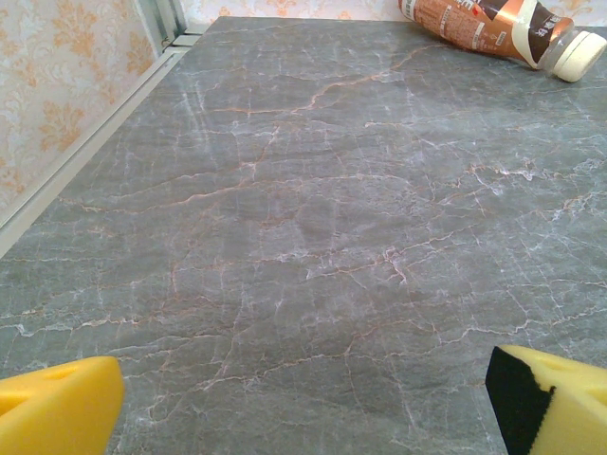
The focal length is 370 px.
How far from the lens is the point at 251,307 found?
0.607 feet

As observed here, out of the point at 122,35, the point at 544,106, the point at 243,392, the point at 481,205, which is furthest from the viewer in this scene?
the point at 122,35

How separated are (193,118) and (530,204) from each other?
24.4cm

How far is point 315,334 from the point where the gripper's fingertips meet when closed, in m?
0.082

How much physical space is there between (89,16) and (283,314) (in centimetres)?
36.4

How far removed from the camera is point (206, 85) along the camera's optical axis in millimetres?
326

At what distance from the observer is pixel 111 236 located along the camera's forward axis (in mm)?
222

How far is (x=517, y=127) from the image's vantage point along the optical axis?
25.7 cm

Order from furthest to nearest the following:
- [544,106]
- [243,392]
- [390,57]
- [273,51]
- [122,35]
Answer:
1. [122,35]
2. [273,51]
3. [390,57]
4. [544,106]
5. [243,392]

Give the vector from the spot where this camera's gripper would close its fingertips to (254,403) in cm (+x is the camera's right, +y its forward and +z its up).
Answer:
(-2.0, 6.3, -3.9)

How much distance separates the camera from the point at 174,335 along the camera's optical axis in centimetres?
17.9

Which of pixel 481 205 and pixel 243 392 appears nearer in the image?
pixel 243 392

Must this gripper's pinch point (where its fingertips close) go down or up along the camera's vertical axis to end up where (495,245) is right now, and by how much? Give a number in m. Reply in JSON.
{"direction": "up", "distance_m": 0.025}

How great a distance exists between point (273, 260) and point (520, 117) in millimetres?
207

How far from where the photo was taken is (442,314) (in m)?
0.175

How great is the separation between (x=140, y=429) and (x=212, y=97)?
0.824 ft

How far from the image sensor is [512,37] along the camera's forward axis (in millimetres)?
287

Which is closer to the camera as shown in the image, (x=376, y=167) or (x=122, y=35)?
(x=376, y=167)

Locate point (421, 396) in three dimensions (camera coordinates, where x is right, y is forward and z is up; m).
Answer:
(0.051, 0.153, -0.070)

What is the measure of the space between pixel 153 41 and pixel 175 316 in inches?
15.27

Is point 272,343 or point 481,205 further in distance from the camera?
point 481,205

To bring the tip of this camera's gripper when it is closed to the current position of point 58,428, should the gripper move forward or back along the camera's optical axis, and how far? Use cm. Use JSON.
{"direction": "back", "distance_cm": 2.1}

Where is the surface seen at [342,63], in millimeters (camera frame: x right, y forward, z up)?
(39, 331, 146)

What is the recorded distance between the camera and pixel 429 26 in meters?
0.329

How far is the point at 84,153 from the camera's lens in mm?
279

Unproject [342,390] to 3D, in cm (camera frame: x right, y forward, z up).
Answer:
(1.9, 15.7, -6.8)

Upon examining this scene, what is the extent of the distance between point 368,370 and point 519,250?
0.340 feet
